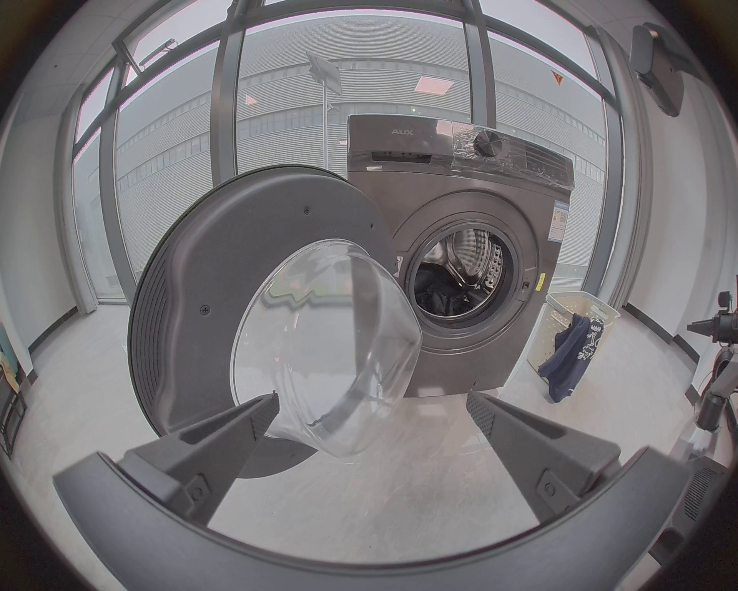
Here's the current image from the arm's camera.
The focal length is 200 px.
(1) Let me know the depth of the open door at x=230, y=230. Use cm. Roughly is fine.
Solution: 13 centimeters
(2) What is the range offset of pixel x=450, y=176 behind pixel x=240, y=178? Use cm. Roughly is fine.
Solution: 23 centimeters
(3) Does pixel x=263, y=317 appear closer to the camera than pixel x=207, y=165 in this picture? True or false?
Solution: true
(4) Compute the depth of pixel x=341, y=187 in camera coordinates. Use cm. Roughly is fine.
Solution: 22 centimeters
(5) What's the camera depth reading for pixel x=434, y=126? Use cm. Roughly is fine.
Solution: 32 centimeters
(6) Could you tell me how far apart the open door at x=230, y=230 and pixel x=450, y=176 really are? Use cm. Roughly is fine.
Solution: 41 centimeters
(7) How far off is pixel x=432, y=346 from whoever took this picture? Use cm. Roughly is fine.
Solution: 57 centimeters
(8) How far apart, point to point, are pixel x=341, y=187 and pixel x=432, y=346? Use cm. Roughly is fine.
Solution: 50 centimeters
